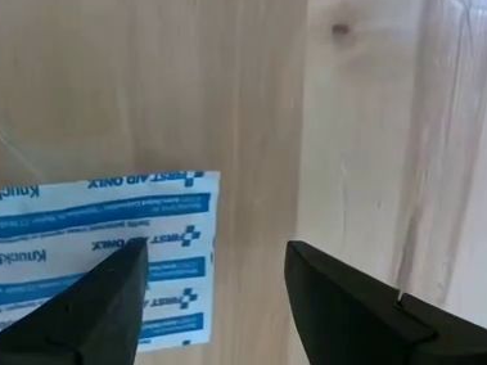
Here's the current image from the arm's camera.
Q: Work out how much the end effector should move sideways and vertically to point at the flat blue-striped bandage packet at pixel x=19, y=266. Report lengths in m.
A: Left 0.050m / up 0.005m
